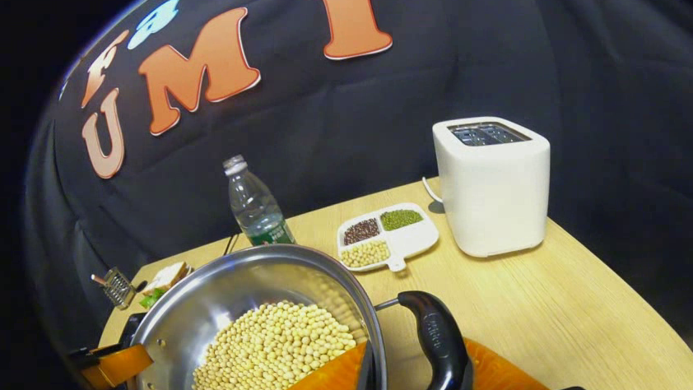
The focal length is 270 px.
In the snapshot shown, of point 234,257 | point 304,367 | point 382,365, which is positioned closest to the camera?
point 382,365

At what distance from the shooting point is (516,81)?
0.507m

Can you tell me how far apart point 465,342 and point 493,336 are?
0.459 ft

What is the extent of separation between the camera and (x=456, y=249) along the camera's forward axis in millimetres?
330

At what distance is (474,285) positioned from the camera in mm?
261

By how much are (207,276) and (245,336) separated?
83 mm

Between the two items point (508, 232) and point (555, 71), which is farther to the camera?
point (555, 71)

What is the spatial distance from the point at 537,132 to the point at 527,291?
0.544 metres

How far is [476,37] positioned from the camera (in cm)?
48.5

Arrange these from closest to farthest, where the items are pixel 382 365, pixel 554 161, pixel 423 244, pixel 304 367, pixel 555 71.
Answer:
1. pixel 382 365
2. pixel 304 367
3. pixel 423 244
4. pixel 555 71
5. pixel 554 161

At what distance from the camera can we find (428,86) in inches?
22.26

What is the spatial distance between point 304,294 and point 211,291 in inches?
4.48

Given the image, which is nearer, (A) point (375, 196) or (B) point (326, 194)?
(A) point (375, 196)

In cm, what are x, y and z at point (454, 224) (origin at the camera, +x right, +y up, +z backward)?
(14.0, -4.2, -31.9)

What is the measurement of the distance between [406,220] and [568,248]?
0.833 feet

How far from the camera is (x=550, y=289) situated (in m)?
0.209

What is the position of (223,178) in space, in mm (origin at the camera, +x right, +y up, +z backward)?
(-325, 55, -637)

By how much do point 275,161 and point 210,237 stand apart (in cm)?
31.6

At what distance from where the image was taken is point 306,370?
0.157 m

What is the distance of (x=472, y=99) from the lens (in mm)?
560

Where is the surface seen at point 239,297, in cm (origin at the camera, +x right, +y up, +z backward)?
(-12.1, -11.6, -24.6)

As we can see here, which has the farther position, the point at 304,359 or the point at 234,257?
the point at 234,257

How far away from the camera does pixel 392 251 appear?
0.349 meters
